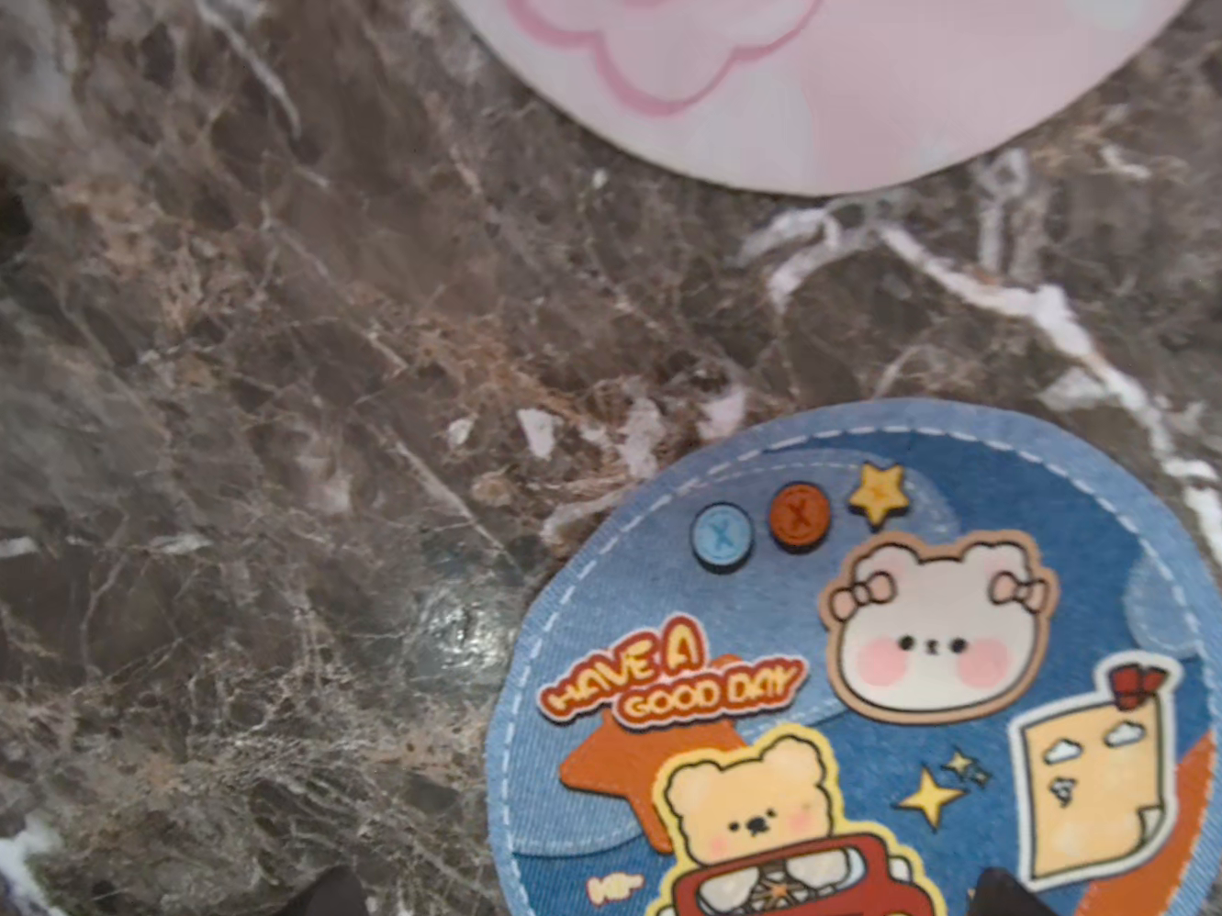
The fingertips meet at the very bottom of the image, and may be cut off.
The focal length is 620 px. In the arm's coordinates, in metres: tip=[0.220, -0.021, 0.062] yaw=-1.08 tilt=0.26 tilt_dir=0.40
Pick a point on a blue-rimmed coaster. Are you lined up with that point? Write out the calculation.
Blue-rimmed coaster: at (876, 667)
Spot straight below the gripper: (663, 725)
Gap right in the picture ≈ 0.050 m
Gap up in the picture ≈ 0.014 m
Picture right, in the arm's axes = (cos(yaw), sin(yaw)) = (cos(-1.08), sin(-1.08)) = (0.471, -0.882)
Picture up, in the arm's axes = (-sin(yaw), cos(yaw)) = (0.882, 0.471)
Move = gap right × picture right + gap up × picture up = 0.050 × (0.471, -0.882) + 0.014 × (0.882, 0.471) = (0.036, -0.038) m
Target = tip + move = (0.220, -0.021) + (0.036, -0.038) = (0.256, -0.059) m
Length of the move = √(0.036² + (-0.038)²) = 0.052 m
Lined up (within 0.02 m)? 0.052 ≥ 0.02, so no
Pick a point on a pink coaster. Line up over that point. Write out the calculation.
Pink coaster: at (802, 97)
Spot straight below the gripper: (663, 725)
Gap right in the picture ≈ 0.028 m
Gap up in the picture ≈ 0.124 m
Picture right, in the arm's axes = (cos(yaw), sin(yaw)) = (cos(-1.08), sin(-1.08)) = (0.471, -0.882)
Picture up, in the arm's axes = (-sin(yaw), cos(yaw)) = (0.882, 0.471)
Move = gap right × picture right + gap up × picture up = 0.028 × (0.471, -0.882) + 0.124 × (0.882, 0.471) = (0.123, 0.034) m
Target = tip + move = (0.220, -0.021) + (0.123, 0.034) = (0.343, 0.013) m
Length of the move = √(0.123² + 0.034²) = 0.128 m
Lined up before moving (within 0.02 m)? 0.128 ≥ 0.02, so no
